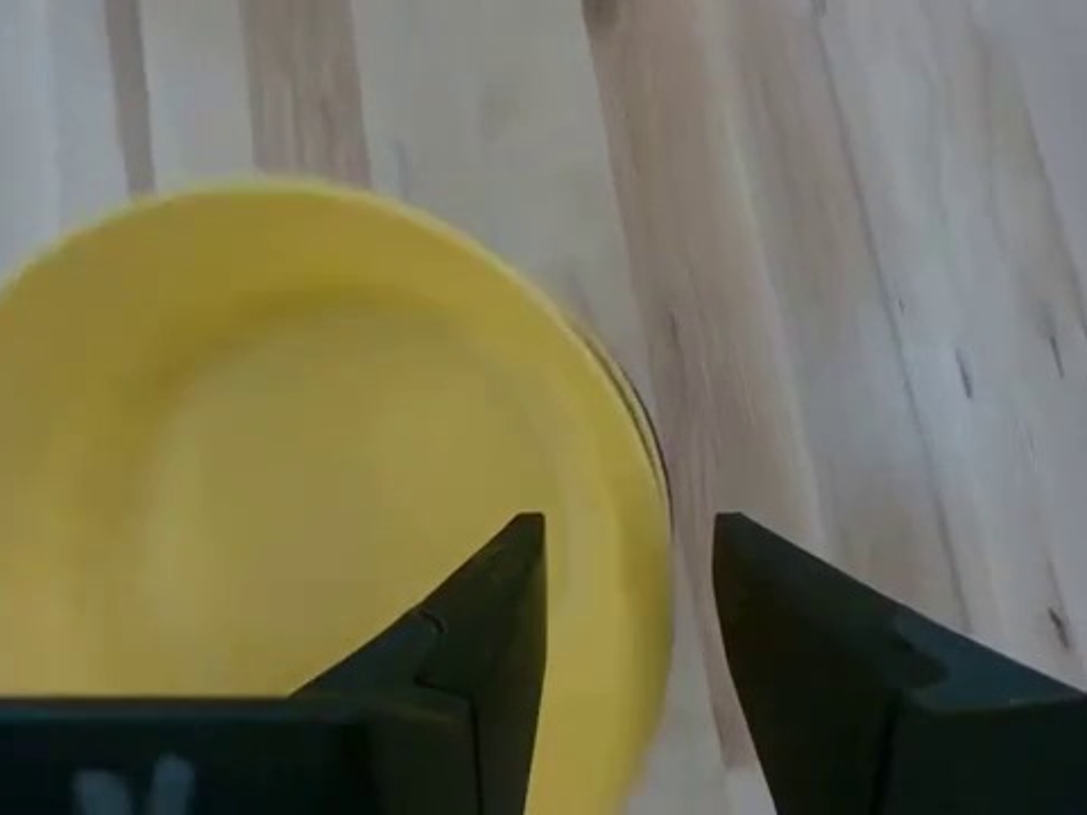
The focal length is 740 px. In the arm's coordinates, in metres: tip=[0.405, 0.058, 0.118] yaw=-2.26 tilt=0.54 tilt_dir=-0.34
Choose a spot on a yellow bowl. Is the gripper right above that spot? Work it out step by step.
Yellow bowl: pixel (247, 410)
Spot straight below the gripper: (639, 534)
Gap right in the image ≈ -0.085 m
Gap up in the image ≈ 0.025 m
Image right, in the arm's axes = (cos(yaw), sin(yaw)) = (cos(-2.26), sin(-2.26)) = (-0.636, -0.772)
Image up, in the arm's axes = (-sin(yaw), cos(yaw)) = (0.772, -0.636)
Move = gap right × image right + gap up × image up = -0.085 × (-0.636, -0.772) + 0.025 × (0.772, -0.636) = (0.073, 0.050) m
Goal = tip + move = (0.405, 0.058) + (0.073, 0.050) = (0.478, 0.108) m
Length of the move = √(0.073² + 0.050²) = 0.088 m
Lined up (within 0.02 m)? 0.088 ≥ 0.02, so no
